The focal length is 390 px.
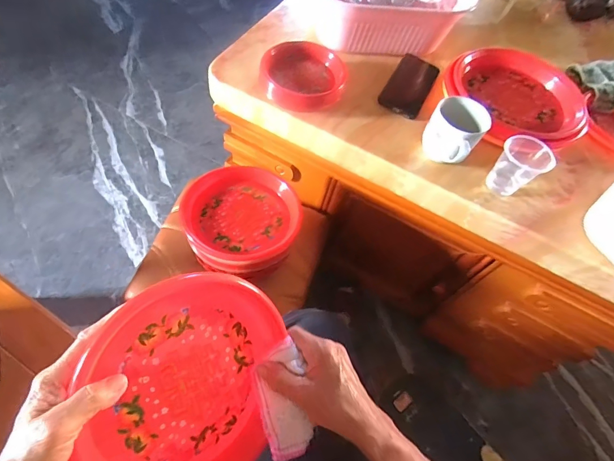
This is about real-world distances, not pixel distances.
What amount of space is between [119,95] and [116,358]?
4.584 feet

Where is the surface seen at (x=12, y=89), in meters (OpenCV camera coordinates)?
(-1.124, -0.540, 1.366)

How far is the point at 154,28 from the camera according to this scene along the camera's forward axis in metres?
1.676

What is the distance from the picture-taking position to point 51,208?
1112mm

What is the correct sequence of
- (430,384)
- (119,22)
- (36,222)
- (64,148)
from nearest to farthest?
1. (430,384)
2. (36,222)
3. (64,148)
4. (119,22)

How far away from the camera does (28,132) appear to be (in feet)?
4.162

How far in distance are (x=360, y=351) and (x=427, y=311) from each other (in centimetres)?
22.4

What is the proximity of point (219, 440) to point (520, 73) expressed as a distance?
2.646 feet

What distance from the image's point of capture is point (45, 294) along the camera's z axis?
97.9cm

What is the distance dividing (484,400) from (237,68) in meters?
0.990

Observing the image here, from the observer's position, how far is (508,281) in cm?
75.7

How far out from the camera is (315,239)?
0.810 metres

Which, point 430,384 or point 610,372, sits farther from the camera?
point 610,372

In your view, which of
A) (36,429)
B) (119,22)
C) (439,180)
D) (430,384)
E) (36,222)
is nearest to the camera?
(36,429)

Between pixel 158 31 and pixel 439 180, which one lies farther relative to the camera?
pixel 158 31

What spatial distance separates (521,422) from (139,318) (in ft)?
3.439

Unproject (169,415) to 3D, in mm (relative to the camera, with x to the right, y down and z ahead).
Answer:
(-121, 162, 327)

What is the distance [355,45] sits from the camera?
76.2 centimetres

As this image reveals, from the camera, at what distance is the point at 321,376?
35.9cm

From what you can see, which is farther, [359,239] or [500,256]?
[359,239]

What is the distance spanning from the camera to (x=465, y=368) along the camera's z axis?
1.068 metres

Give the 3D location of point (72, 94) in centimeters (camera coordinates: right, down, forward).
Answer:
(-89.4, -51.7, 138.8)

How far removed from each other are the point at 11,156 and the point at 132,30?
31.80 inches
